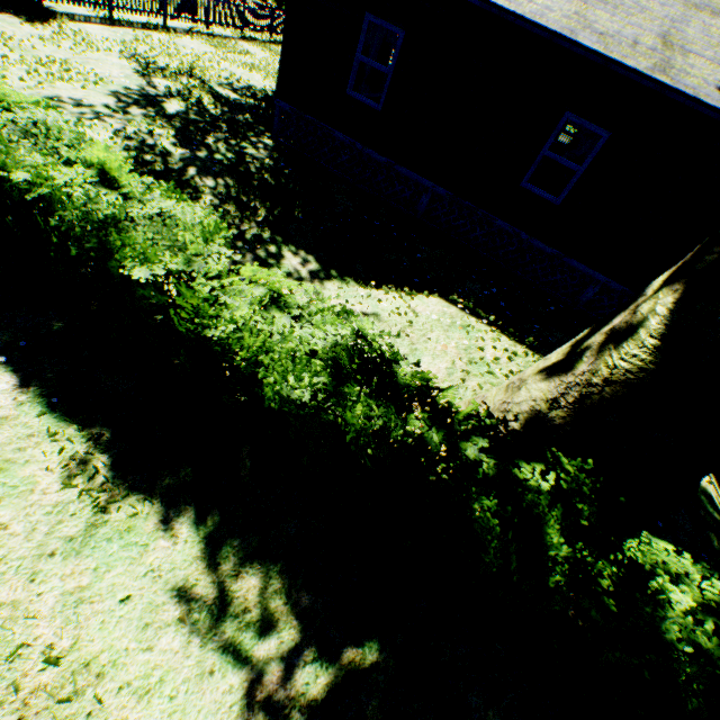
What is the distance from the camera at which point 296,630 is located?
318 cm

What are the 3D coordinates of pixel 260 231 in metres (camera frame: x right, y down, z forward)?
(-2.03, -2.63, 7.35)

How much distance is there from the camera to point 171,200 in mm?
4008

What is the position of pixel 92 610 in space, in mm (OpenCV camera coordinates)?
(-2090, 1958, 2816)

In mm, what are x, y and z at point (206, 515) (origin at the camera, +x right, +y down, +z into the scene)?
(-1556, 1579, 3648)

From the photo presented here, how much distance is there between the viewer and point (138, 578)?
3.10 m

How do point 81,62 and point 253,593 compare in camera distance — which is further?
point 81,62

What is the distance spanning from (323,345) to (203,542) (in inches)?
87.6

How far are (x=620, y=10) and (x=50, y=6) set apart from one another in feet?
57.4

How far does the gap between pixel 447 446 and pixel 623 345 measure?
2.02 m

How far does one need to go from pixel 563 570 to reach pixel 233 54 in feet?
70.0

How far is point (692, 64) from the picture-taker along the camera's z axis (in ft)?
21.1

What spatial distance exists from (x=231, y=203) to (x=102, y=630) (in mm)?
7312

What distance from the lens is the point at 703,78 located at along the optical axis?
6254 millimetres

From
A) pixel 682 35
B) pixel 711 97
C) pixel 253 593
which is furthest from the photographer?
pixel 682 35

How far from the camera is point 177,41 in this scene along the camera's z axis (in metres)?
14.5

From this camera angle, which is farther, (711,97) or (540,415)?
(711,97)

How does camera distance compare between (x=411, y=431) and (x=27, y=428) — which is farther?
(x=27, y=428)

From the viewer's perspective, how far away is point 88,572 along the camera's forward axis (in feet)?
9.71

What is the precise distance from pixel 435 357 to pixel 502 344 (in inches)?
65.0

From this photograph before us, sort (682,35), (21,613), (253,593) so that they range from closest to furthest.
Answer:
(21,613) < (253,593) < (682,35)

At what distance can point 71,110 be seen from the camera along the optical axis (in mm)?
8148

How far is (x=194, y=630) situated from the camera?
9.84ft
